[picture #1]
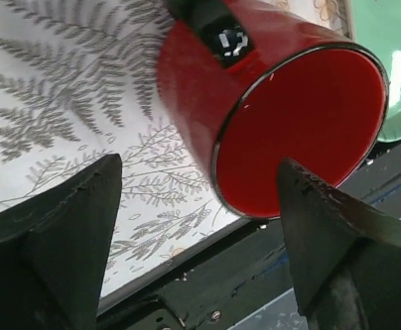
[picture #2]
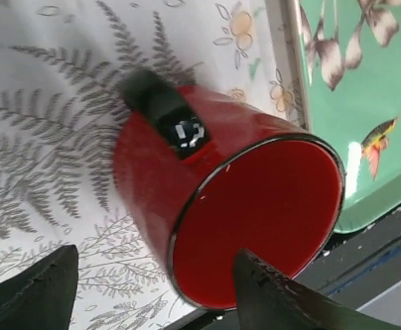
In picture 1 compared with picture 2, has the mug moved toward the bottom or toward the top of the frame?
toward the top
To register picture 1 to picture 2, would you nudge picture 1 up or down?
down
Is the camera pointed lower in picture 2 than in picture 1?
no
